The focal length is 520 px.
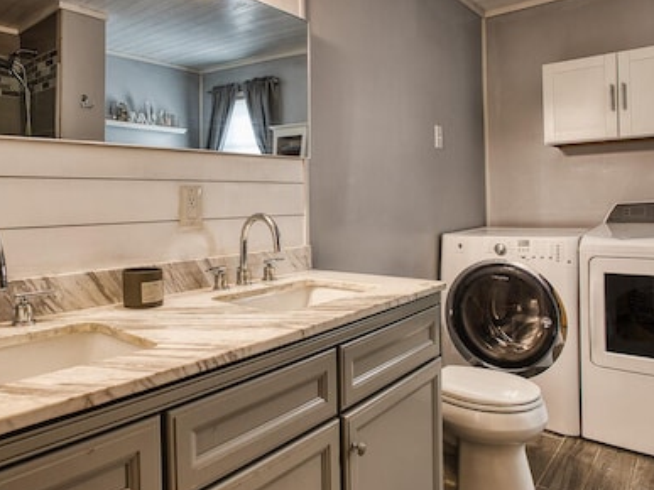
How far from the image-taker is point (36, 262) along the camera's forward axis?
1205mm

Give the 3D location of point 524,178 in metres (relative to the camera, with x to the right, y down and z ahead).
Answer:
(1.28, -0.45, 3.51)

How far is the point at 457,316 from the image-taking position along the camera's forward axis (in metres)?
2.90

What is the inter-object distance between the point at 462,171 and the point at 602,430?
1.54m

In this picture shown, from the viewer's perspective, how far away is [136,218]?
1425mm

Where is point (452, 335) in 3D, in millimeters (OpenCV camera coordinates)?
(659, 477, 2914)

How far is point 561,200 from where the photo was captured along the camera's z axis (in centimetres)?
341

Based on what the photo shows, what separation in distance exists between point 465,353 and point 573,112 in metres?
1.50

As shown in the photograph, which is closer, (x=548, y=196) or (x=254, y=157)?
(x=254, y=157)

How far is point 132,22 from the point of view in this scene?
54.9 inches

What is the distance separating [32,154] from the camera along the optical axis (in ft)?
3.90

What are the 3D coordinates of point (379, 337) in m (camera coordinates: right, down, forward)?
(0.13, 0.24, 1.39)

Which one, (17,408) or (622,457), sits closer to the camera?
(17,408)

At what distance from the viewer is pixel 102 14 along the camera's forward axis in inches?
52.2

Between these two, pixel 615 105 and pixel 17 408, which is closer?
pixel 17 408

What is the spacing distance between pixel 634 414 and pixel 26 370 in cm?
249

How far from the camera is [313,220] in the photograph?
2051 millimetres

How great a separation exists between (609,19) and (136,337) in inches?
132

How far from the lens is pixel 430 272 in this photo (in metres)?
2.90

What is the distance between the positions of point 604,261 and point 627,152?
41.1 inches

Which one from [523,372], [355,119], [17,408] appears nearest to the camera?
[17,408]

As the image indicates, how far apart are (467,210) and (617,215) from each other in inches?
31.5

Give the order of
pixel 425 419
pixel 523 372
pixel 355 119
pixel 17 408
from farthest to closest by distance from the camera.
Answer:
pixel 523 372 > pixel 355 119 > pixel 425 419 > pixel 17 408
